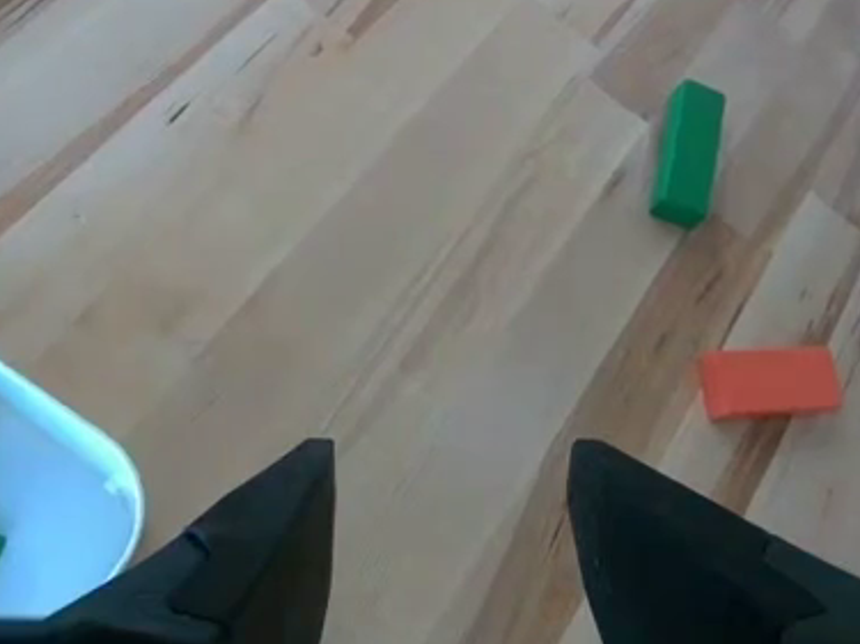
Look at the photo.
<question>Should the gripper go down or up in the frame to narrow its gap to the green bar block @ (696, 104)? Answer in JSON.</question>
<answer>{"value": "up"}</answer>
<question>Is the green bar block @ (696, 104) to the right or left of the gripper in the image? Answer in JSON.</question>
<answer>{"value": "right"}</answer>
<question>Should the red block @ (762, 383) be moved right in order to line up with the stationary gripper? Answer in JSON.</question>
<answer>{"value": false}</answer>
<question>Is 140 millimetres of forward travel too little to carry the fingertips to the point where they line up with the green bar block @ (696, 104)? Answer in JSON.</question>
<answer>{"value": true}</answer>
